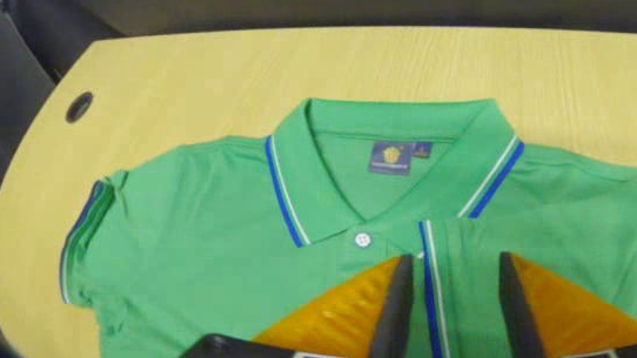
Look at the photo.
What's the camera's distance to the spot at <250, 243>? No need to be exact.
25 centimetres

Judge whether the green polo shirt at pixel <226, 252> lies more than 60 centimetres away from the camera. (yes/no)
no

What depth does the camera see the spot at <457, 263> at? No need to be exact.
20 centimetres

Is the camera more than 10 centimetres away from the spot at <416, 27>? (yes/no)
yes

